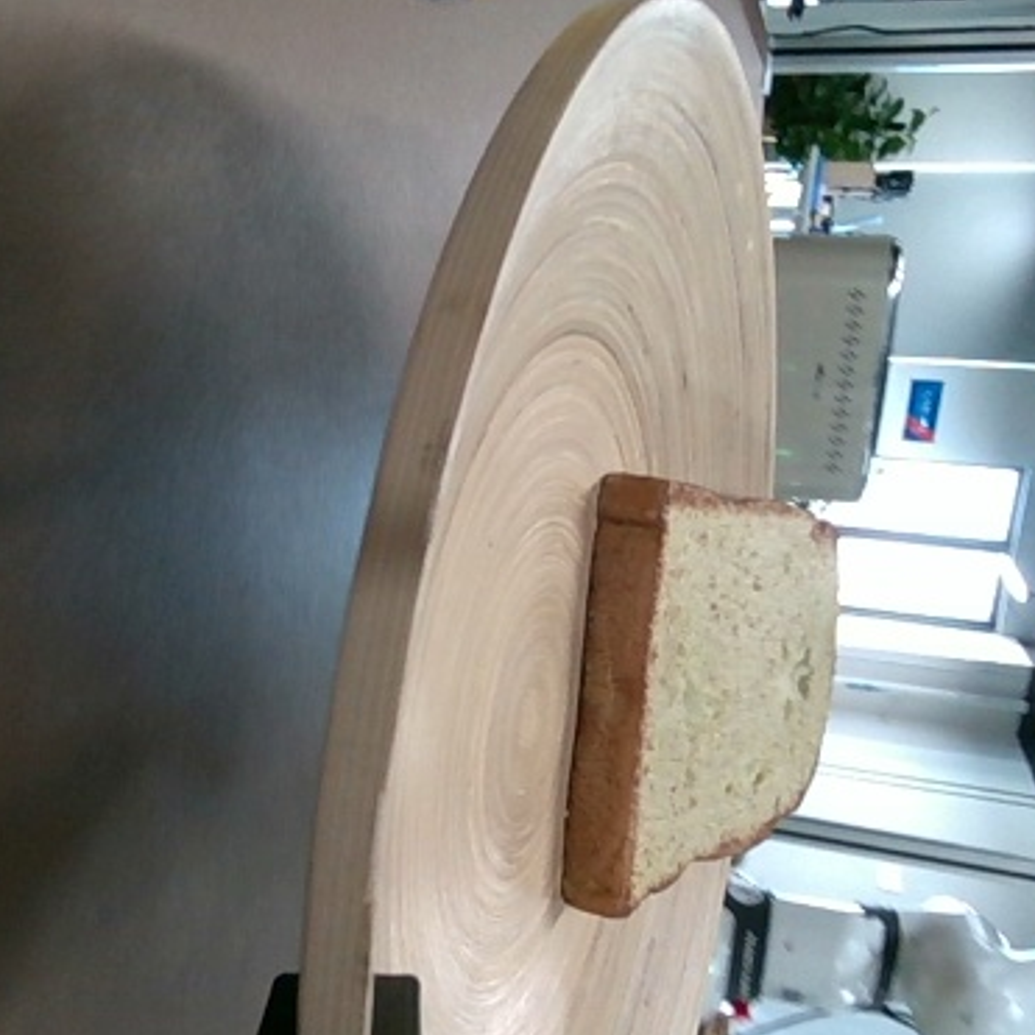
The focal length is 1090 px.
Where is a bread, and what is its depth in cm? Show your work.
Pixel: (707, 645)
Edges: (687, 862), (724, 498)
Span in pixels = sqrt((724 - 687)**2 + (862 - 498)**2) = 366 px
Actual span ~ 9.6 cm
Depth = focal length * actual span / span in pixels = 1090 * 9.6 / 366 = 28.6 cm
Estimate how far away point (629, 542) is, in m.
0.259
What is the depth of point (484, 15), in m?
0.360
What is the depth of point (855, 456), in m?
1.025
